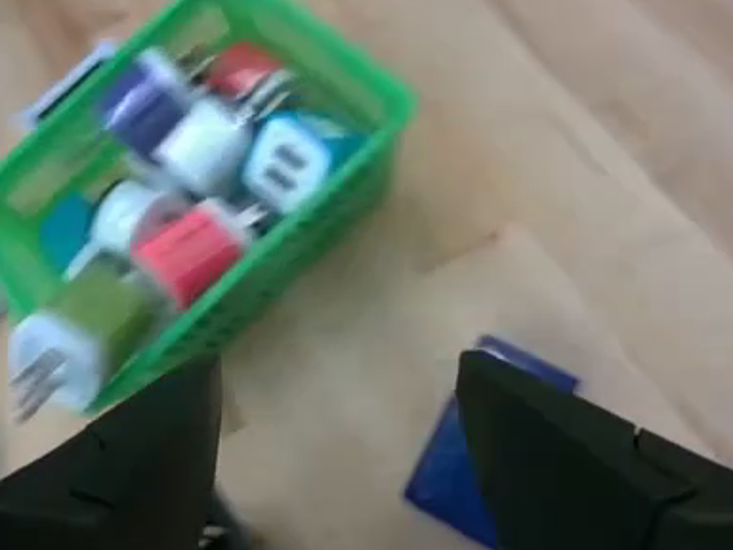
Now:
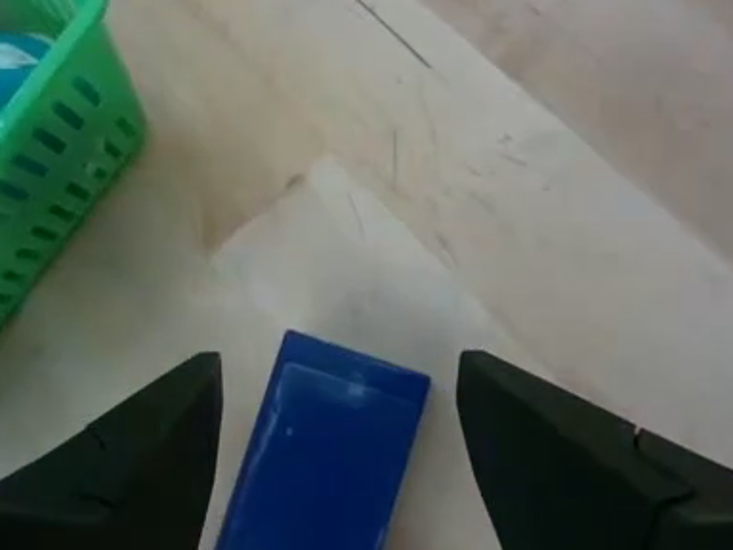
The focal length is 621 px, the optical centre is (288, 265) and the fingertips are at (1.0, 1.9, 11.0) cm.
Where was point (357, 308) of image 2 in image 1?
[528, 328]
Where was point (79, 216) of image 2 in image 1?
[335, 237]
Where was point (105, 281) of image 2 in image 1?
[345, 283]
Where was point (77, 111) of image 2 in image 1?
[368, 171]
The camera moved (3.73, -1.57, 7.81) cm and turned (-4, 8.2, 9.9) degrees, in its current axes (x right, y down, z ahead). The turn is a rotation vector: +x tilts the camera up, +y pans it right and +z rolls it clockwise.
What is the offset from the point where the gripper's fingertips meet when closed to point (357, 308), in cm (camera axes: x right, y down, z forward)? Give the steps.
Same point in image 1: (528, 328)
Lens distortion: small
Without the rotation = (528, 328) rotated by (4, -8.2, -9.9) degrees = (434, 250)
Parallax in x = 434 - 357 = 77 px
Pixels from centre = 434 - 288 = 146 px
Depth = (focal length × move right - pixels from centre × move ahead) / parallax = (621 × 3.73 - 146 × 7.81) / 77 = (2316.33 - 1140.26) / 77 = 1176.07 / 77 = 15.3 cm
Right of the camera = (x - centre x) × depth / focal length = (357 - 288) × 15.3 / 621 = 1.7 cm
Down from the camera = (y - centre y) × depth / focal length = (308 - 265) × 15.3 / 621 = 1.1 cm
From the fingertips = (right, down, depth) - fingertips = (1.7, 1.1, 15.3) - (1.0, 1.9, 11.0) = (0.7, -0.8, 4.3) cm
Between the fingers? no
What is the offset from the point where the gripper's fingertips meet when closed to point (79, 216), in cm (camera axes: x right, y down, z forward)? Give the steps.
Same point in image 1: (335, 237)
Lens distortion: small
Without the rotation = (335, 237) rotated by (4, -8.2, -9.9) degrees = (237, 193)
Parallax in x = 237 - 79 = 158 px
Pixels from centre = 237 - 288 = -51 px
Depth = (focal length × move right - pixels from centre × move ahead) / parallax = (621 × 3.73 - (-51) × 7.81) / 158 = (2316.33 - (-398.31)) / 158 = 2714.64 / 158 = 17.2 cm
Right of the camera = (x - centre x) × depth / focal length = (79 - 288) × 17.2 / 621 = -5.8 cm
Down from the camera = (y - centre y) × depth / focal length = (216 - 265) × 17.2 / 621 = -1.4 cm
From the fingertips = (right, down, depth) - fingertips = (-5.8, -1.4, 17.2) - (1.0, 1.9, 11.0) = (-6.8, -3.3, 6.2) cm
Between the fingers? no
